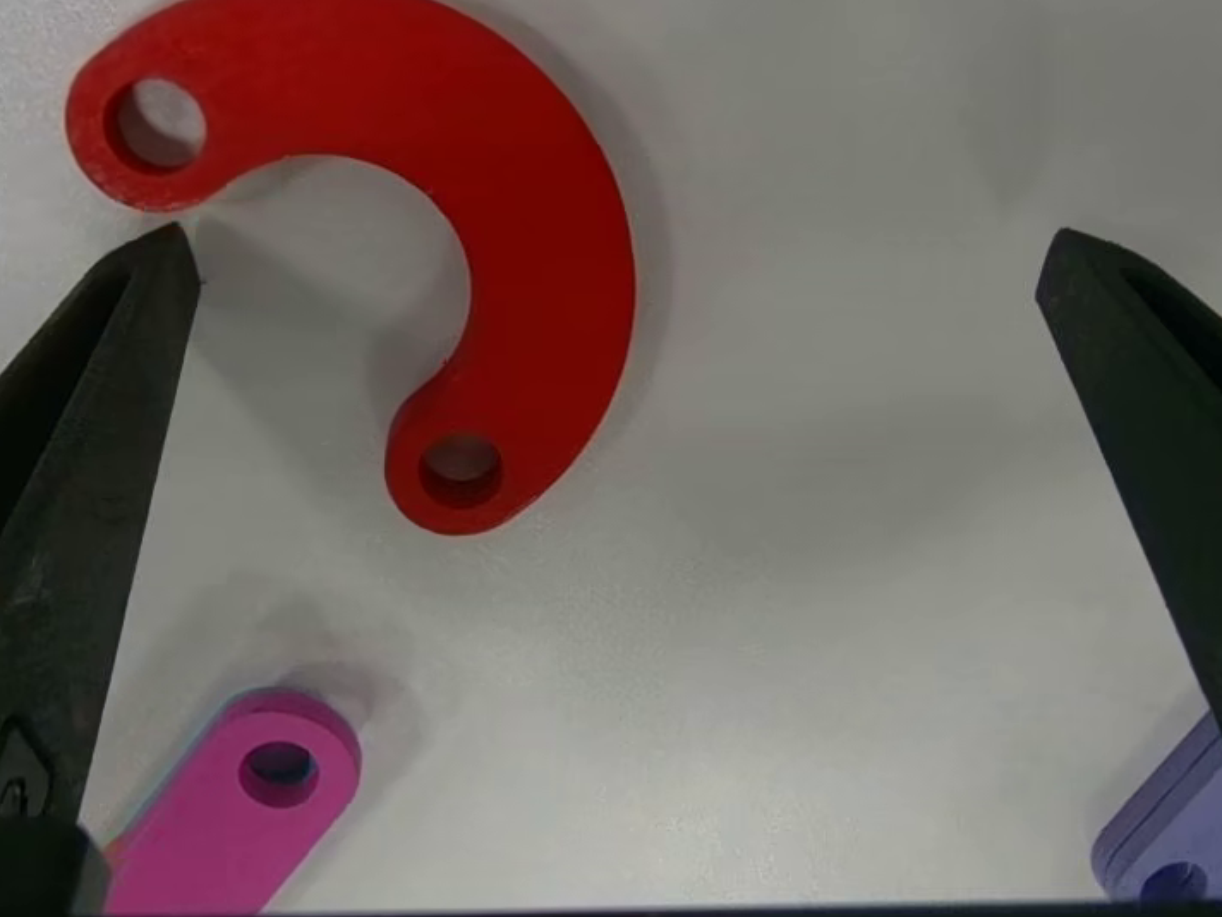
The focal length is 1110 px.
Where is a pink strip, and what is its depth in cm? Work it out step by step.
Pixel: (223, 835)
Edges: (173, 774), (293, 872)
Apparent size = √((293 − 173)² + (872 − 774)²) = 155 px
Actual size ≈ 2.1 cm
Depth = focal length × actual size ÷ apparent size = 1110 × 2.1 ÷ 155 = 15.0 cm
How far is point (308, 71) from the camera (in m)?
0.116
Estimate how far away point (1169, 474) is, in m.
0.097
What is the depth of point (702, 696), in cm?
15.1
